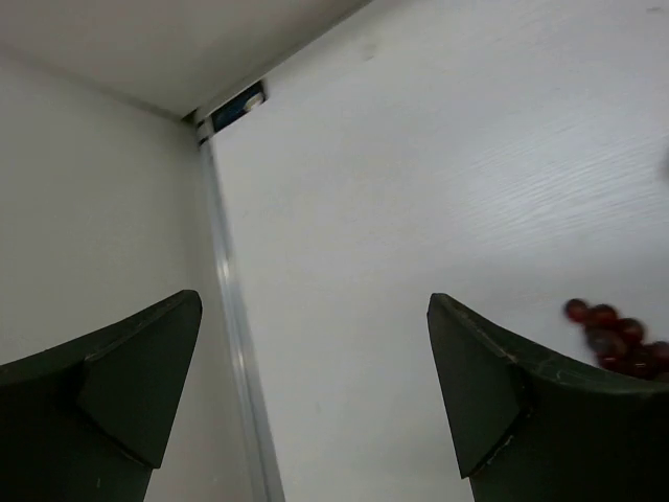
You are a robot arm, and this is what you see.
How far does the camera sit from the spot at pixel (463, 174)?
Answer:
16.1 in
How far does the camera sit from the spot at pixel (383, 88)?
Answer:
18.0 in
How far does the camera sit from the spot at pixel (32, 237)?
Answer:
17.1 in
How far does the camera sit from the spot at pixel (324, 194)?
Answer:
19.4 in
